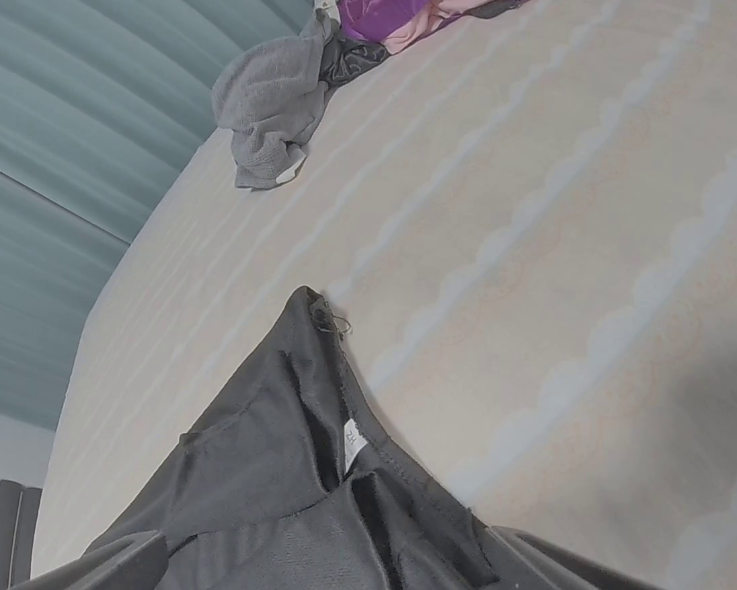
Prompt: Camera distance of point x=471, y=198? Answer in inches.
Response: 8.3 inches

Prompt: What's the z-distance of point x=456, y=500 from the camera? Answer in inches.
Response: 5.0 inches

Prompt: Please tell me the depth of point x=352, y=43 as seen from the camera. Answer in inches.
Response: 17.0 inches

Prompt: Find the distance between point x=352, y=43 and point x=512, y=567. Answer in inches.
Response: 21.6 inches

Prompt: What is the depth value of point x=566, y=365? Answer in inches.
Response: 5.2 inches

